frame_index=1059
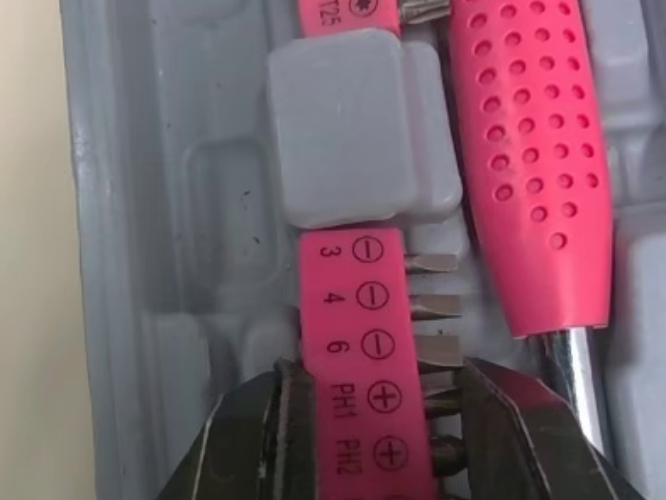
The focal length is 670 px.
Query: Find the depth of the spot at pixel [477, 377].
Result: 9.0 centimeters
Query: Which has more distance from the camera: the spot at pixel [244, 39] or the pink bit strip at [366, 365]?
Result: the spot at pixel [244, 39]
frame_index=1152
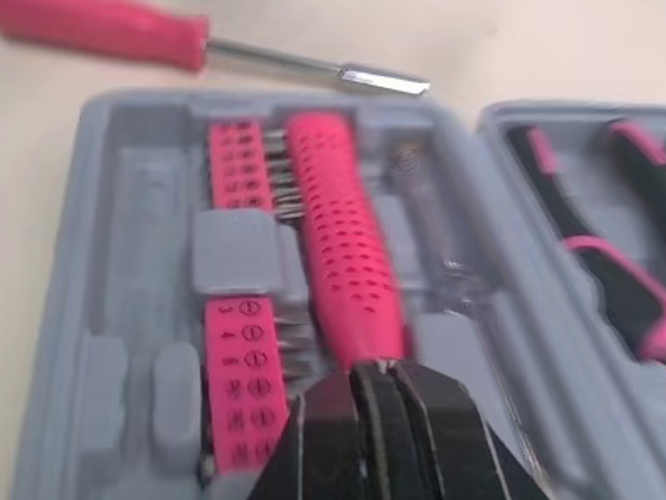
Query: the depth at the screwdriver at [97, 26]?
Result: 27.3 centimeters
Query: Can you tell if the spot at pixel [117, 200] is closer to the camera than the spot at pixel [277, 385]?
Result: no
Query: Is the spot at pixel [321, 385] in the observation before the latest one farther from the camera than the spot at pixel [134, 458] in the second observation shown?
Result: no
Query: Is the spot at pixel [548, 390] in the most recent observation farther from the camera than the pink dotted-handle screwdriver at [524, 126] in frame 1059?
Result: yes
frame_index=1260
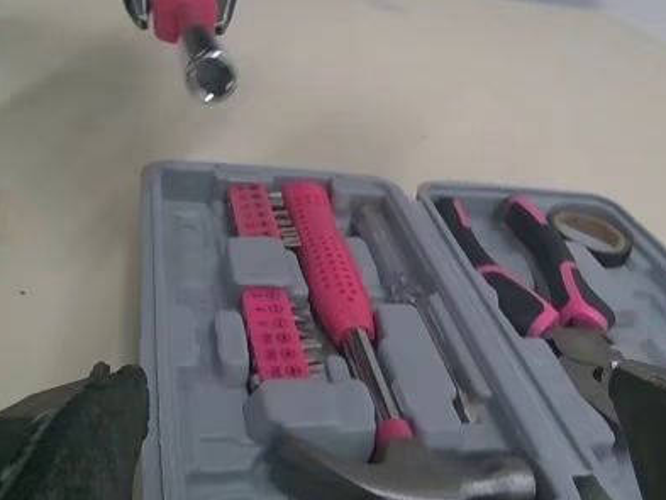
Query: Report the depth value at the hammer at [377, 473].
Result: 18.0 centimeters
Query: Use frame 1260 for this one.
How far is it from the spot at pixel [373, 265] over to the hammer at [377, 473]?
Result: 11.7 centimeters
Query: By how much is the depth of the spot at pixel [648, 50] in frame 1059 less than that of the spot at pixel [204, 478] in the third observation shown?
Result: 6.4 centimeters
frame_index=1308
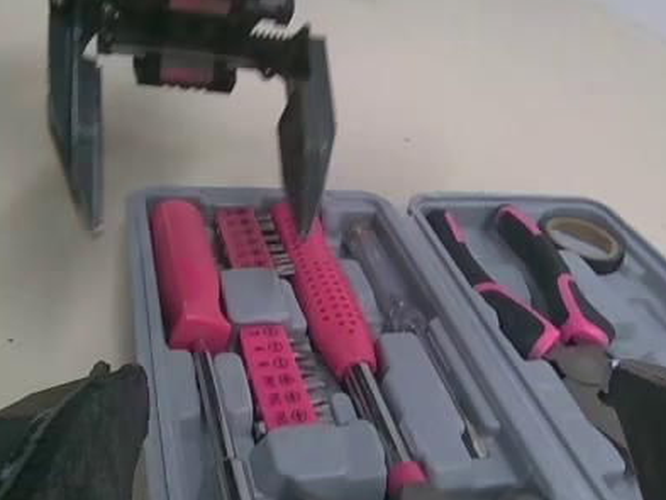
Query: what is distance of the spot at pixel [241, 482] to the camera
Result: 18.2 centimeters
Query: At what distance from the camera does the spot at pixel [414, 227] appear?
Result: 30.5 centimeters
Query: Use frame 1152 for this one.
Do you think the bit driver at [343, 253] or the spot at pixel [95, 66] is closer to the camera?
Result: the bit driver at [343, 253]
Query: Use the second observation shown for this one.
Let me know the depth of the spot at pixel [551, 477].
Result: 14.1 centimeters
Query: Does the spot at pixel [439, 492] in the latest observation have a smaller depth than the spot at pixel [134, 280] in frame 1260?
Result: yes
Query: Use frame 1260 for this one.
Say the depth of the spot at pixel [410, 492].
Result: 17.7 centimeters
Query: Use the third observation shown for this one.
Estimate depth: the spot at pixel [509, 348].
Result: 24.5 centimeters
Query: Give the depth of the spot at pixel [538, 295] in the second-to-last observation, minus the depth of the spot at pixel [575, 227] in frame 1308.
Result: -7.9 centimeters
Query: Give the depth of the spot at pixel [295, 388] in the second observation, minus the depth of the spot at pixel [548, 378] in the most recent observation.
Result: -8.7 centimeters
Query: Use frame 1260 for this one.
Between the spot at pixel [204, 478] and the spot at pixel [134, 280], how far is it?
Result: 10.3 centimeters
